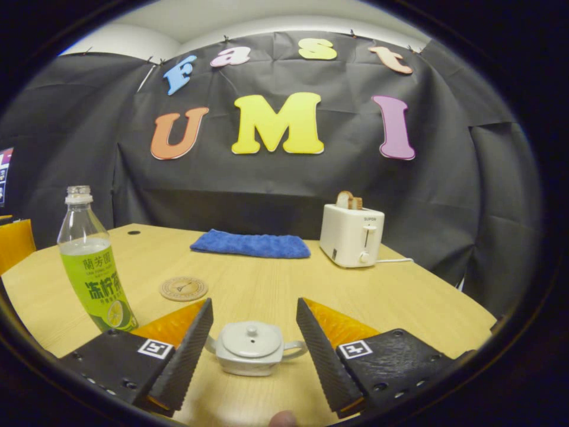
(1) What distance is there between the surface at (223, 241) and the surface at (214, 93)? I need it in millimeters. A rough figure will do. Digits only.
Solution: 784
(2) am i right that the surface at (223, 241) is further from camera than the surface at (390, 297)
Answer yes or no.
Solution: yes
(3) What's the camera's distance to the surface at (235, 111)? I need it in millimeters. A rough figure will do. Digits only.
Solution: 693
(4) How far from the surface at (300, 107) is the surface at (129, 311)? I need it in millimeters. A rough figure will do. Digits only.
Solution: 844
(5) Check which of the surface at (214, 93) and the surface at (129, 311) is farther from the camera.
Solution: surface at (214, 93)
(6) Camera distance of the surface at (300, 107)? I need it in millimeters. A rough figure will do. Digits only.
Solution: 653
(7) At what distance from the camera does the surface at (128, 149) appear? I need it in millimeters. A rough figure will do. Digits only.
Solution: 701
